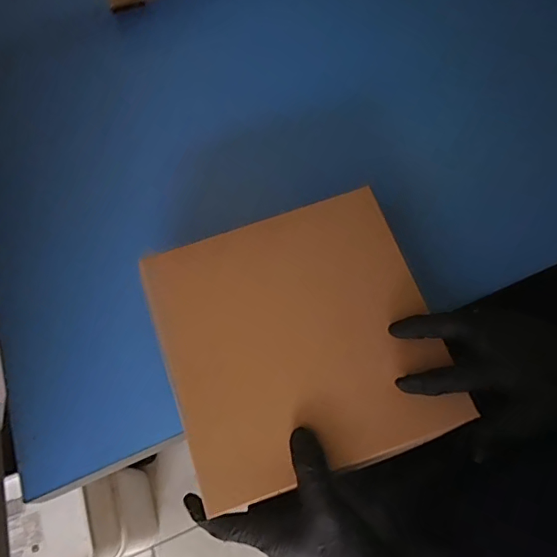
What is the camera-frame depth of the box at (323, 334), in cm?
39.9
